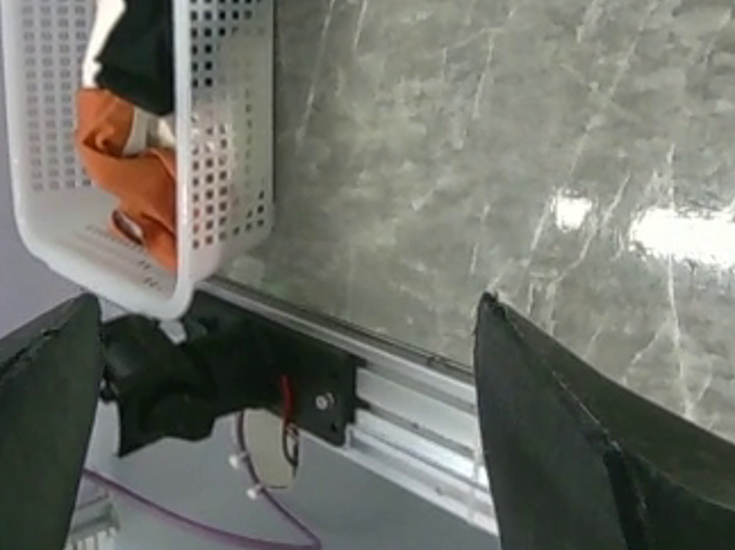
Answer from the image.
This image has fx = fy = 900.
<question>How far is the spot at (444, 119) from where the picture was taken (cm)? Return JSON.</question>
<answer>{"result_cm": 53}</answer>
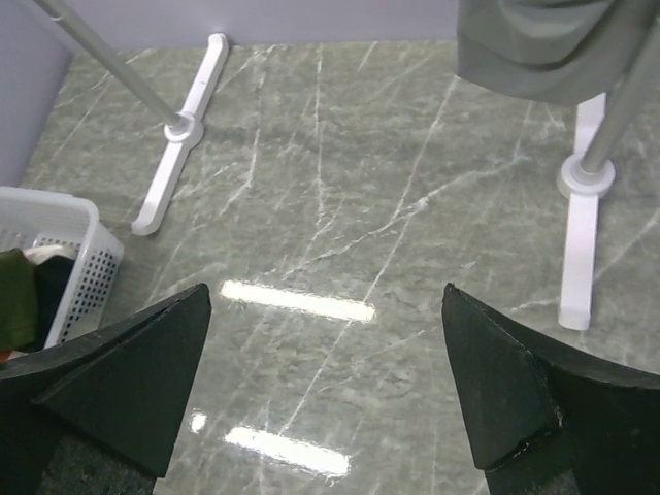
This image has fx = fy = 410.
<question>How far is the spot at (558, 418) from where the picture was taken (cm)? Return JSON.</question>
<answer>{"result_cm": 7}</answer>
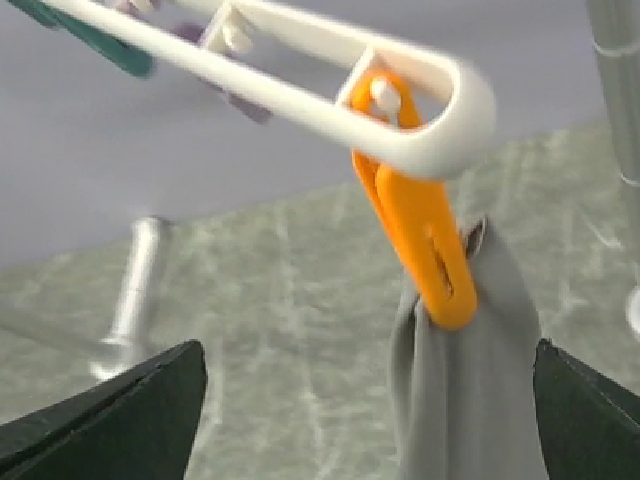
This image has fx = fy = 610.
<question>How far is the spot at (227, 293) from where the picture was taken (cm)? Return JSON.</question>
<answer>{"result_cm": 73}</answer>
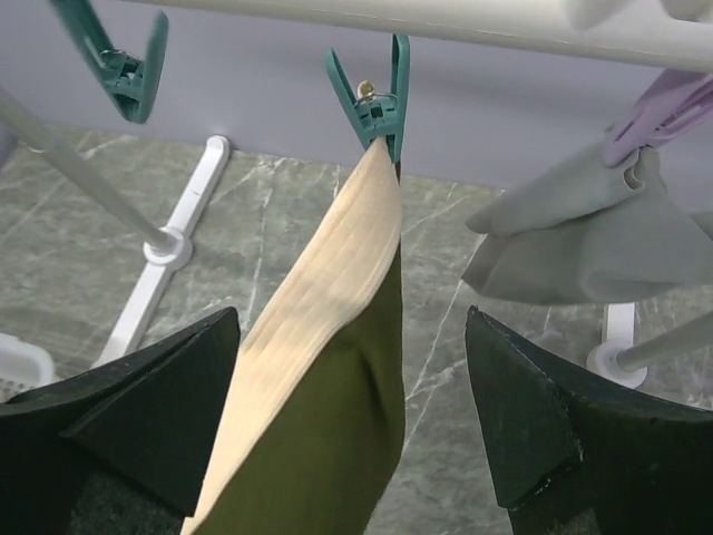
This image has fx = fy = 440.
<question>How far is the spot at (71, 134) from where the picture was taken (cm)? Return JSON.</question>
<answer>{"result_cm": 71}</answer>
